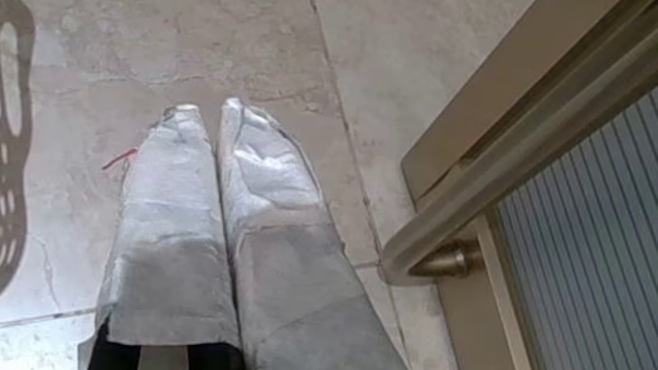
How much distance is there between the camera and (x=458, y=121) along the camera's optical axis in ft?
2.001

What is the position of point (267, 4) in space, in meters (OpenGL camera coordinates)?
(-0.059, 0.168, -0.756)

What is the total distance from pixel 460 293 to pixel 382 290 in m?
0.070

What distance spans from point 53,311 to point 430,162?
0.321 meters

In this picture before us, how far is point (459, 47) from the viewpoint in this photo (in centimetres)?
78.3

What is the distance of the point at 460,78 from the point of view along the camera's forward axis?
0.773 meters

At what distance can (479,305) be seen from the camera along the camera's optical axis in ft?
2.075

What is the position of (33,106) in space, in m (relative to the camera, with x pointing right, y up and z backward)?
(-0.257, 0.069, -0.675)

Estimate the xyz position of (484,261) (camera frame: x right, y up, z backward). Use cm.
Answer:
(10.5, -5.3, -61.1)

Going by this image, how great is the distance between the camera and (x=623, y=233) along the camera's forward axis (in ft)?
1.577

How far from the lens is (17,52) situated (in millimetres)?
688

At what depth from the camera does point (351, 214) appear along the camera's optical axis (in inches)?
27.95

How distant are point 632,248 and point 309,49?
362mm

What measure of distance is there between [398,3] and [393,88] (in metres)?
0.089

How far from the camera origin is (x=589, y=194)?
50.1cm

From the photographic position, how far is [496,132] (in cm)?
57.4
